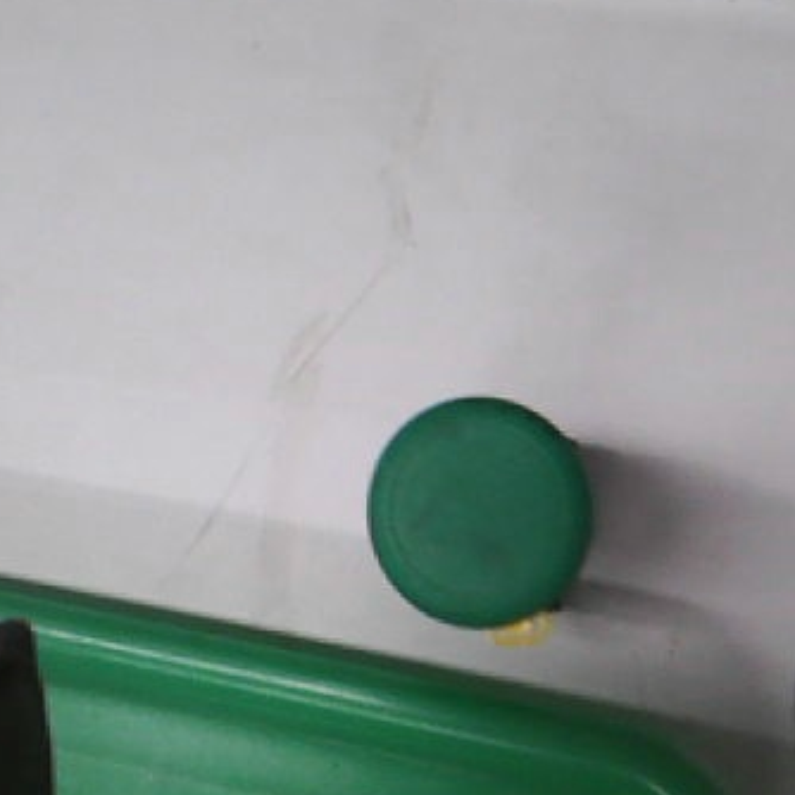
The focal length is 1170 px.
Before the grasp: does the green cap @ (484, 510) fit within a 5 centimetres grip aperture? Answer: Yep.
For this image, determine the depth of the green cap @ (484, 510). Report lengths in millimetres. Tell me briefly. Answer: The green cap @ (484, 510) lies at roughly 198 millimetres from the camera.
